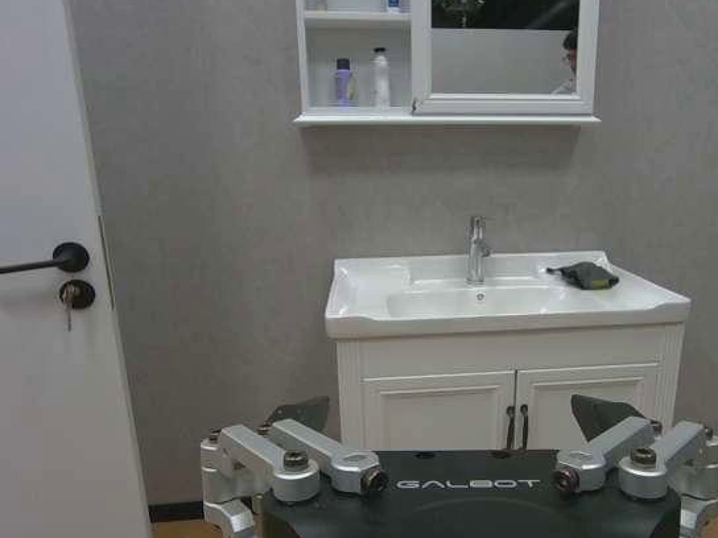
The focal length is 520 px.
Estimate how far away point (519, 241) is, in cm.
154.2
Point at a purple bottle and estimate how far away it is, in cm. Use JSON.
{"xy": [343, 82], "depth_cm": 131.6}
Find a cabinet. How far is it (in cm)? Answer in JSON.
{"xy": [360, 116], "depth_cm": 129.7}
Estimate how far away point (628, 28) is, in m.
1.431
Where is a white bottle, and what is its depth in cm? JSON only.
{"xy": [380, 79], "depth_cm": 132.4}
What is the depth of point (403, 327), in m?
1.064
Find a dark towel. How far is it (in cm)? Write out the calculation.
Pixel: (584, 274)
Edge pixels: (558, 276), (617, 276)
Size in the image = 617 - 558 = 59 px
Physical size: about 15.8 cm
Distance = focal length * physical size / size in the image = 520 * 15.8 / 59 = 139.3 cm
